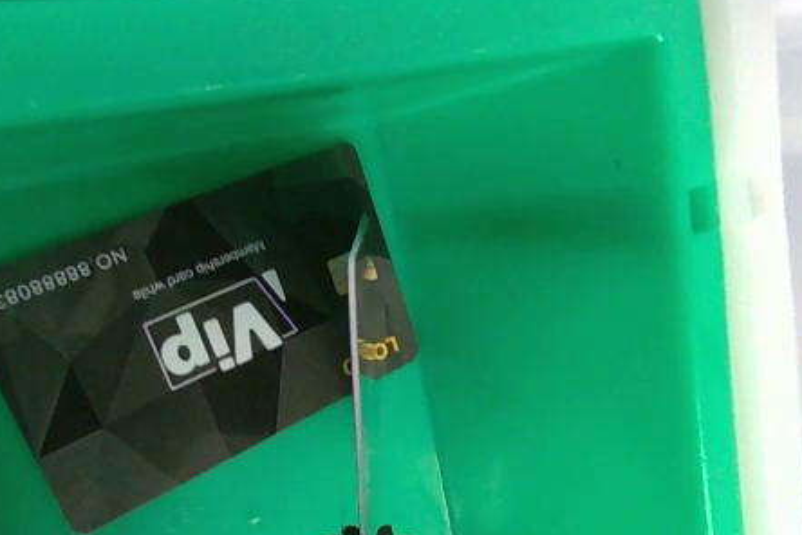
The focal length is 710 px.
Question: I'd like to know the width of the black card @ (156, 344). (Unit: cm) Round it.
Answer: 5

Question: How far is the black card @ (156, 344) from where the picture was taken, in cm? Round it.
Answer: 14

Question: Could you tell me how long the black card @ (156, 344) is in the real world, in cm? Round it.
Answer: 8

